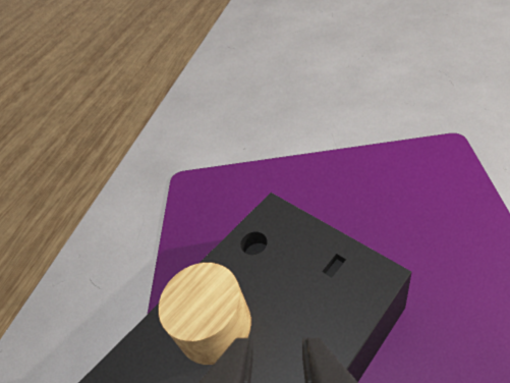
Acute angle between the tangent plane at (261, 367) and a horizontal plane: 0 deg
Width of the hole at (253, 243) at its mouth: 0.017 m
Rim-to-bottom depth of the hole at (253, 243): 0.013 m
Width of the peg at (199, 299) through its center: 0.040 m
